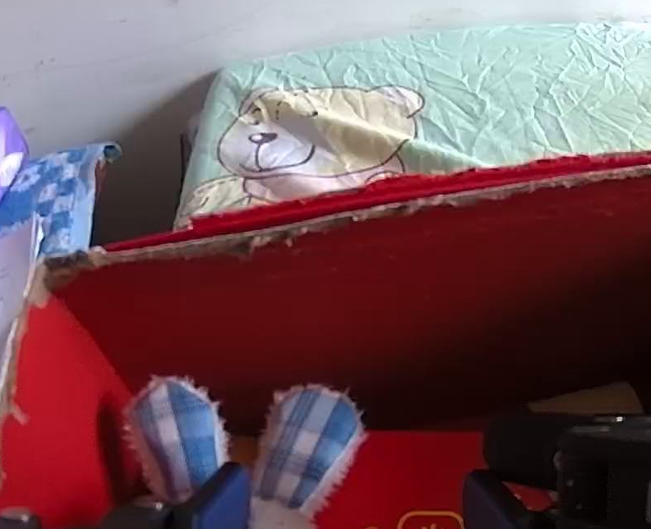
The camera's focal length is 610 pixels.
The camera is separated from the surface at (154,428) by 18.0 centimeters.
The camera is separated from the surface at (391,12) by 50.7 centimeters.
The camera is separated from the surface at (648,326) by 20.4 centimeters.
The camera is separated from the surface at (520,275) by 18.2 centimeters.
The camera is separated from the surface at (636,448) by 7.0 centimeters.
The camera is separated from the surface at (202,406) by 18.1 centimeters.
